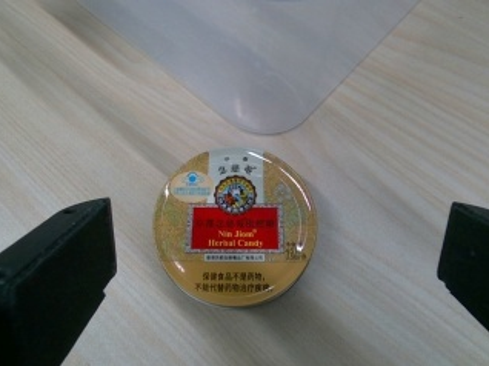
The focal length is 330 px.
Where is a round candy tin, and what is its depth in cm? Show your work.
Pixel: (237, 222)
Endpoints: (154, 226), (316, 226)
Size in the image = 316 − 154 = 162 px
Physical size ≈ 6.8 cm
Distance from the camera = focal length × physical size ÷ size in the image = 330 × 6.8 ÷ 162 = 13.9 cm
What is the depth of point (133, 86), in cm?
19.4
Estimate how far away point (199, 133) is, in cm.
18.3
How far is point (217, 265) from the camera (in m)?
0.135
